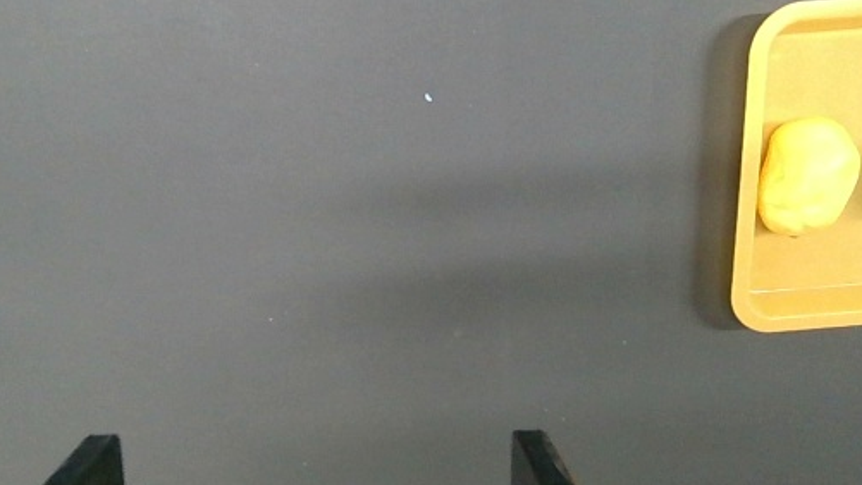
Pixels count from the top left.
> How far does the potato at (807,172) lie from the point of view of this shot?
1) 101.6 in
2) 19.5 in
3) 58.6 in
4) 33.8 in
2
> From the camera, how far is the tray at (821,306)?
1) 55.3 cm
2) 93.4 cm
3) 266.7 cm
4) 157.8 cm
1
